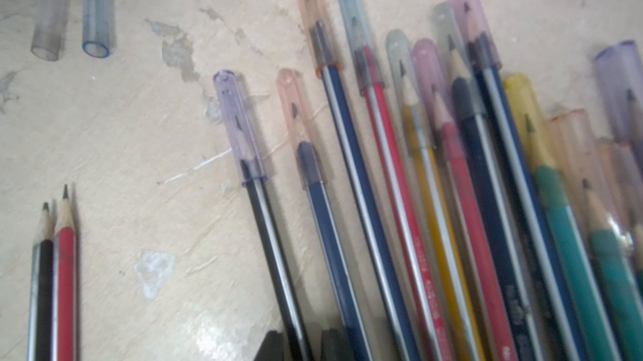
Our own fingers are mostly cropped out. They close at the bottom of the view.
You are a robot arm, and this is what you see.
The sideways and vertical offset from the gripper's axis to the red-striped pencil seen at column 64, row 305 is 0.095 metres left and 0.002 metres up.
